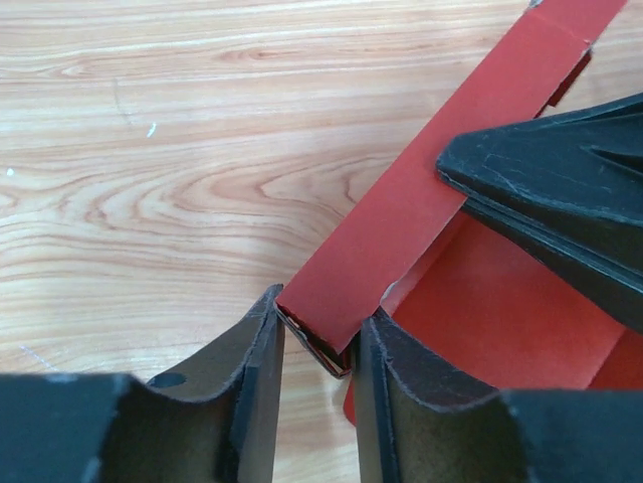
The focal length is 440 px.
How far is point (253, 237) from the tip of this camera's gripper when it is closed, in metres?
0.06

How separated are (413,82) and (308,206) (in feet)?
0.27

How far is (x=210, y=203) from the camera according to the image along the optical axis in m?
0.20

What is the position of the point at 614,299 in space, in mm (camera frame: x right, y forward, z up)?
(77, 113, -15)

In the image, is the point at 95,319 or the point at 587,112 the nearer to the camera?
the point at 587,112

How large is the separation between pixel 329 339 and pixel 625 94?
21.8 cm

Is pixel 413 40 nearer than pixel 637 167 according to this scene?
No

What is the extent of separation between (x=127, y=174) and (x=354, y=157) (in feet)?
0.34

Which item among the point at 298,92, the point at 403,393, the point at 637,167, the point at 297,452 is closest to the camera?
the point at 403,393

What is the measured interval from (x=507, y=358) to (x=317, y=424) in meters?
0.09

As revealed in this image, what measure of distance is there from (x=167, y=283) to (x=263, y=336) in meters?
0.10

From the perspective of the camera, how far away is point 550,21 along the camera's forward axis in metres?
0.13

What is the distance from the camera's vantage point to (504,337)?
0.19 m

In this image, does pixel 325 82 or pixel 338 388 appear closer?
pixel 338 388

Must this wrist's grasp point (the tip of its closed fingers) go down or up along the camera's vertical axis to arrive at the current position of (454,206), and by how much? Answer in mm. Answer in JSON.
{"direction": "up", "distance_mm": 28}

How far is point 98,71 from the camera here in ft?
0.67

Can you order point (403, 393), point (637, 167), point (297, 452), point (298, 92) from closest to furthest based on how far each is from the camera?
1. point (403, 393)
2. point (637, 167)
3. point (297, 452)
4. point (298, 92)

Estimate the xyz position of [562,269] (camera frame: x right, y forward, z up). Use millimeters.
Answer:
(65, 117, -8)

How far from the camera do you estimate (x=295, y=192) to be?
0.20 metres

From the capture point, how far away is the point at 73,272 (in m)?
0.19

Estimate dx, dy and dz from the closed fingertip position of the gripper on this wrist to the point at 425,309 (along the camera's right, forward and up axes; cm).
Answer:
(4.7, 4.3, -1.1)

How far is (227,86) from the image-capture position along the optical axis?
208mm

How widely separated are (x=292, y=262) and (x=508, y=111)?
0.11m

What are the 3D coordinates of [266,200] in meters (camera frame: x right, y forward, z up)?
(-0.025, 0.200, 0.019)

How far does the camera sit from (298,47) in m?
0.21

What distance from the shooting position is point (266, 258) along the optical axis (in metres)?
0.20

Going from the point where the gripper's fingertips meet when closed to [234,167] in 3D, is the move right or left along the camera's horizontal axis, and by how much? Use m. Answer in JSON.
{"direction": "left", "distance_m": 0.039}
